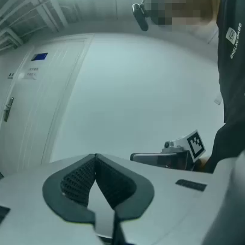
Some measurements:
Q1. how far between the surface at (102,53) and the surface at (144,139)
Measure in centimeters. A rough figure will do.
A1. 94 centimetres.

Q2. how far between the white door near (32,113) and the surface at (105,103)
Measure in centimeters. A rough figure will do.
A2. 80 centimetres.

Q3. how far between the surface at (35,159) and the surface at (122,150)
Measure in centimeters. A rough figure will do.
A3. 85 centimetres.

